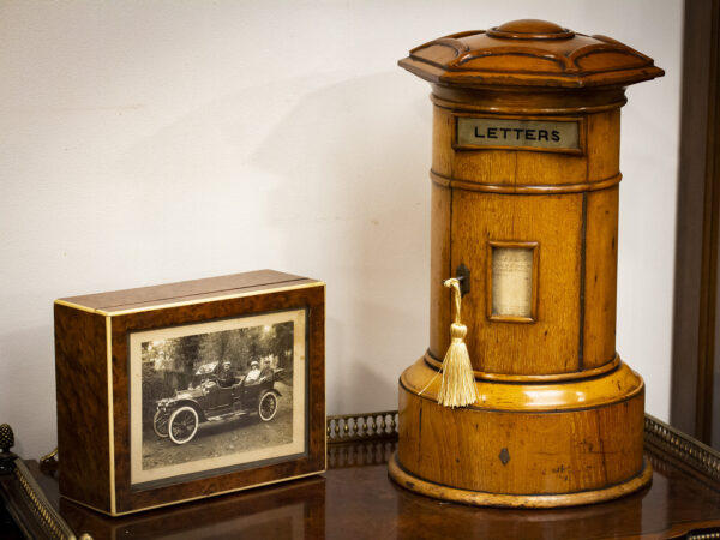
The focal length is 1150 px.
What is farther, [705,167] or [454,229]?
[705,167]

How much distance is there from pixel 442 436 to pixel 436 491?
3.0 inches

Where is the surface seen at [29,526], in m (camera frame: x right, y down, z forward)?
(-0.41, 0.32, 1.43)

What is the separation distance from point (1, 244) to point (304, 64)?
52 cm

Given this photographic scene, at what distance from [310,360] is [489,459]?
11.1 inches

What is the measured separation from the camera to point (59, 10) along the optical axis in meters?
1.61

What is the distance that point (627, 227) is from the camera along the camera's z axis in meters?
1.99

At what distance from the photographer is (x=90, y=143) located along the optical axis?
1658 mm

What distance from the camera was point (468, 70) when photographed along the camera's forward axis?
4.61ft

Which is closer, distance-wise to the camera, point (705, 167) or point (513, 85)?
point (513, 85)

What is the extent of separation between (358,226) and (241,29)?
0.36 m

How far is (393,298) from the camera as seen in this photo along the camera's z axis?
189cm

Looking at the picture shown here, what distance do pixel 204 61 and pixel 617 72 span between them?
2.04ft

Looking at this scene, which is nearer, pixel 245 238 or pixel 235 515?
pixel 235 515

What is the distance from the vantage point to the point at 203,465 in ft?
4.99

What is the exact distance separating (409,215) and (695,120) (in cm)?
53

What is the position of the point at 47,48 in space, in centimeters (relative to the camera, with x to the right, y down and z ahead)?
(-44, -31, 161)

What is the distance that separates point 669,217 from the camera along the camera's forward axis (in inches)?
79.4

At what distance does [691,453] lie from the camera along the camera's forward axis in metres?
1.66

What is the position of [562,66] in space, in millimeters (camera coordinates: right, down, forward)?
(244, -246, 1393)

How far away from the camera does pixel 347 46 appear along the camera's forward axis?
1.78 meters
